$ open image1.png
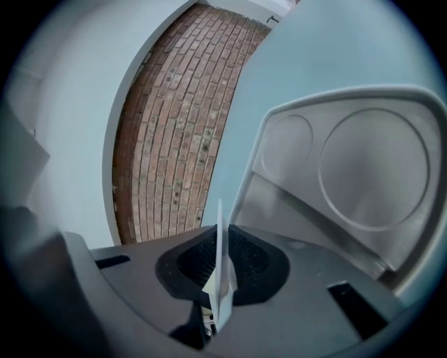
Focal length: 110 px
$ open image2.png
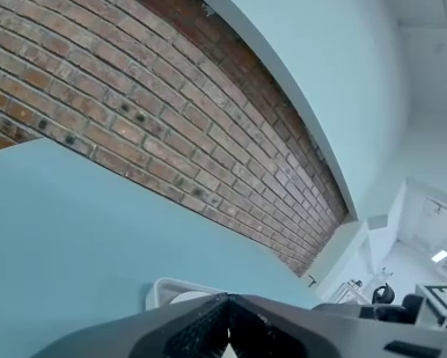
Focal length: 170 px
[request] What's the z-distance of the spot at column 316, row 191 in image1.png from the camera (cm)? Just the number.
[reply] 8.2
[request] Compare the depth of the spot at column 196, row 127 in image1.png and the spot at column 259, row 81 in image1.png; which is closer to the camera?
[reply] spot at column 259, row 81 in image1.png
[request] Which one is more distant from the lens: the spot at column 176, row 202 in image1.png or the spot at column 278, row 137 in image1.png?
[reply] spot at column 176, row 202 in image1.png
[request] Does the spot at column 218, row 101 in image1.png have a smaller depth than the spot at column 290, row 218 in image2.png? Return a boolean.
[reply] true
